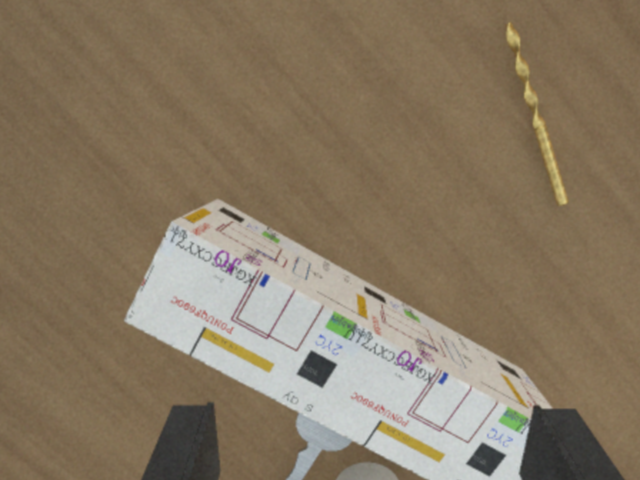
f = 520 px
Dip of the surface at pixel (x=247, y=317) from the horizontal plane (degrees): 0 degrees
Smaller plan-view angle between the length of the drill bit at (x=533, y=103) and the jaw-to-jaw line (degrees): 66 degrees
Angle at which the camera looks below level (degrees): 79 degrees
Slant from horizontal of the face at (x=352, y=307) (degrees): 90 degrees
